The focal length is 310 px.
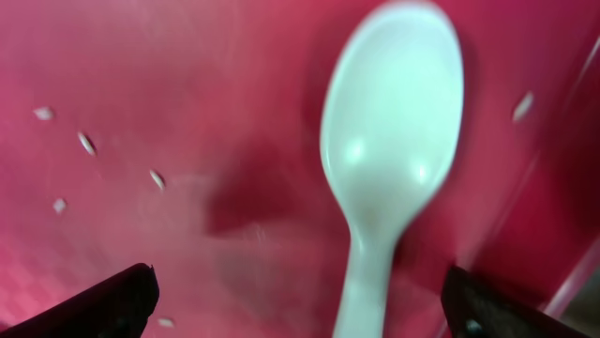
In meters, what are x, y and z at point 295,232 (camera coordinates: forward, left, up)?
(0.100, 0.000, -0.021)

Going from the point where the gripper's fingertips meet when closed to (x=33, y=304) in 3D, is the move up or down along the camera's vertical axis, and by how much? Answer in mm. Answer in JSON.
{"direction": "down", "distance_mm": 32}

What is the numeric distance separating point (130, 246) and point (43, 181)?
0.042m

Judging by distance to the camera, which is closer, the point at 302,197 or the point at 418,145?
the point at 418,145

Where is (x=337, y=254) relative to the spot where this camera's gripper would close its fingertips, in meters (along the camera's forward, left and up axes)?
(0.005, -0.014, 0.006)

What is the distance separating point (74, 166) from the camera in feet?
0.363

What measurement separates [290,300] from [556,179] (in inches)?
3.53

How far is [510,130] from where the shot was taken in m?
0.077

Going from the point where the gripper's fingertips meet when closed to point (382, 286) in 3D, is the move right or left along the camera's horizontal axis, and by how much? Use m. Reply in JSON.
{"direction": "right", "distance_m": 0.028}

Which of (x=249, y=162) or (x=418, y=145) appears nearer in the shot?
(x=418, y=145)

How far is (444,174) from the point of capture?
0.076 m

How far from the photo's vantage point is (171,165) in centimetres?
10.1

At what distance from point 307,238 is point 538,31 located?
8.1cm

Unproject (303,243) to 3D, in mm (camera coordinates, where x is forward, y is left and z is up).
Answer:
(101, -2, -25)

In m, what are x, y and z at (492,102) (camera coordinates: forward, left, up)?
(0.075, -0.049, 0.016)

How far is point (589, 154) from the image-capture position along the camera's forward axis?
7.4 cm

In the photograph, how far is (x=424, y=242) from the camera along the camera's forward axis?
0.092 meters

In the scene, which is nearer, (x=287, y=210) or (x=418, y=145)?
(x=418, y=145)

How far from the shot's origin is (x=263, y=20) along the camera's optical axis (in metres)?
0.080

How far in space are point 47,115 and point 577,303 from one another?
184 mm

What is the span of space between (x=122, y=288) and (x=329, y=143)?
0.213ft

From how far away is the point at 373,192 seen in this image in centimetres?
8.1

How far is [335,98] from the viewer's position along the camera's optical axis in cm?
7.6

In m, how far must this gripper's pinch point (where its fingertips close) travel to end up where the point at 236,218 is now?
0.028

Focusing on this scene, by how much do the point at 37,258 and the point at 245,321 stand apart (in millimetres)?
99
